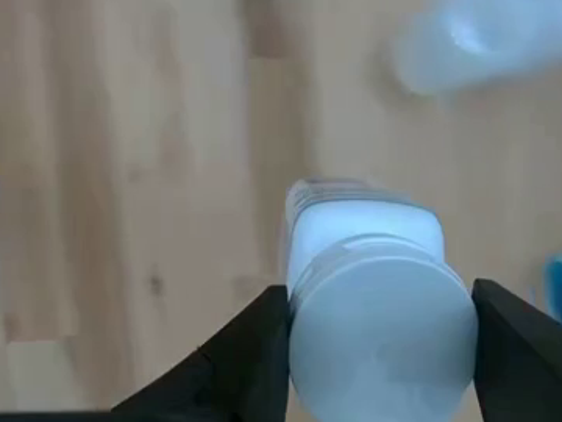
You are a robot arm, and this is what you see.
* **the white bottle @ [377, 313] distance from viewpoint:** 9 cm.
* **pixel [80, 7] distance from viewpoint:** 34 cm.
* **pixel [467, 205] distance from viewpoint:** 22 cm.
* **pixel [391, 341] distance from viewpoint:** 9 cm.
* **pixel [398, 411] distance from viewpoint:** 9 cm.
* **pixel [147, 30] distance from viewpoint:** 34 cm.
